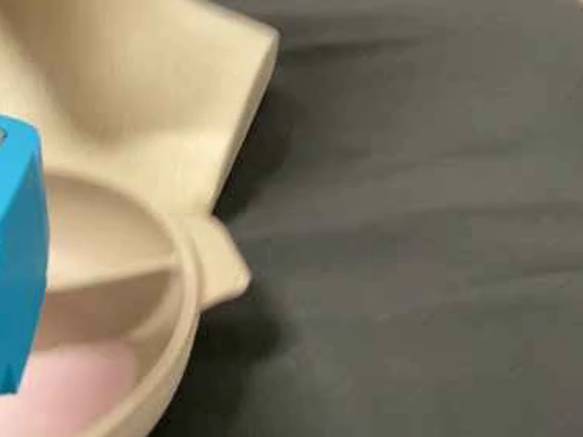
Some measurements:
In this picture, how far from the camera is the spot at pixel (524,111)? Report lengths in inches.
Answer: Roughly 16.2 inches.
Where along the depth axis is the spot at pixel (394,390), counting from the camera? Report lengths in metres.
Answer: Roughly 0.252 metres.
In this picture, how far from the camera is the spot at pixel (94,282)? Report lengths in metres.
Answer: Roughly 0.241 metres.
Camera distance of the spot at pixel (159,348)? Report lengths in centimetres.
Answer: Roughly 24.6 centimetres.
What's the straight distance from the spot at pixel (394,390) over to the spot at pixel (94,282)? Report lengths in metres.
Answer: Roughly 0.118 metres.
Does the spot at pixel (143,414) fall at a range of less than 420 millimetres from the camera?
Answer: Yes.
